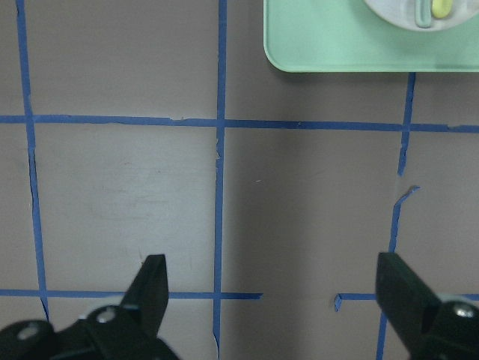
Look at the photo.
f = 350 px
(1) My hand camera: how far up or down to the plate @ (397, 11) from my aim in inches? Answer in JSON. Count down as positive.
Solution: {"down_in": -7.1}
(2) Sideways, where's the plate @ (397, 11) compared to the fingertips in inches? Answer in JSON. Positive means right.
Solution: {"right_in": 6.4}
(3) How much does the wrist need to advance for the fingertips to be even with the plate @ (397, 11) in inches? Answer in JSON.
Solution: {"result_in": 11.9}
